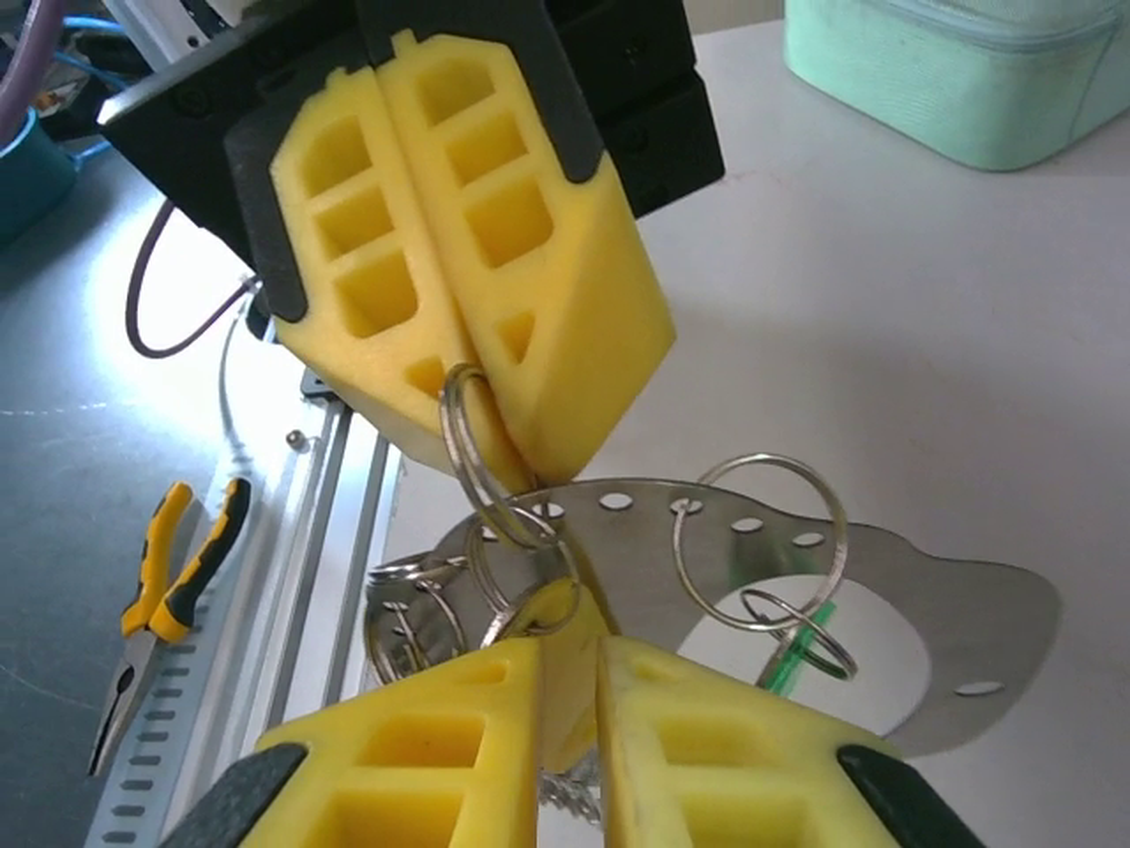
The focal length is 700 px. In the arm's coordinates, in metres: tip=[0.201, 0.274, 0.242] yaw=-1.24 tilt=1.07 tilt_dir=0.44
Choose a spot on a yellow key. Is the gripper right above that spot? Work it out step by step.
Yellow key: pixel (562, 605)
Spot straight below the gripper: (675, 813)
Offset right in the image ≈ 0.000 m
Offset up in the image ≈ 0.009 m
Image right, in the arm's axes = (cos(yaw), sin(yaw)) = (cos(-1.24), sin(-1.24)) = (0.325, -0.946)
Image up, in the arm's axes = (-sin(yaw), cos(yaw)) = (0.946, 0.325)
Move = offset right · image right + offset up · image up = 0.000 · (0.325, -0.946) + 0.009 · (0.946, 0.325) = (0.009, 0.003) m
New position = tip + move = (0.201, 0.274) + (0.009, 0.003) = (0.210, 0.277) m
Distance to move = √(0.009² + 0.003²) = 0.009 m
Lined up (within 0.02 m)? 0.009 < 0.02, so yes
